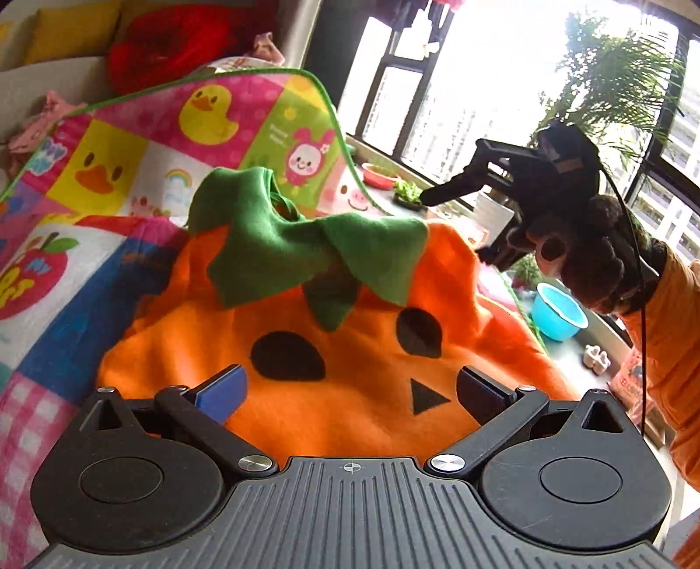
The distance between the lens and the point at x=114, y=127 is 0.46 m.
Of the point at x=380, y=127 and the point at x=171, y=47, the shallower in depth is the point at x=171, y=47.
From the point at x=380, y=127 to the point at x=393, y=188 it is 0.96 m.
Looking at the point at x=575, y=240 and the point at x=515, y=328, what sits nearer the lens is the point at x=575, y=240.
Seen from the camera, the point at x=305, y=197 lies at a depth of 0.65 m.
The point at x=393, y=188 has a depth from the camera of 2.51 m.
